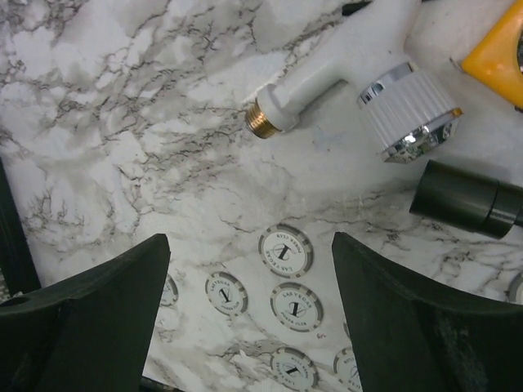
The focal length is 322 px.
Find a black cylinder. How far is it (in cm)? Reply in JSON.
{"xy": [462, 200], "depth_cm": 13.9}
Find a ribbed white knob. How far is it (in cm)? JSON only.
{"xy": [406, 110], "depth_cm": 13.0}
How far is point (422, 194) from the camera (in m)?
0.15
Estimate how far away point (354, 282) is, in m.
0.11
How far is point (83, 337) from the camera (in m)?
0.08
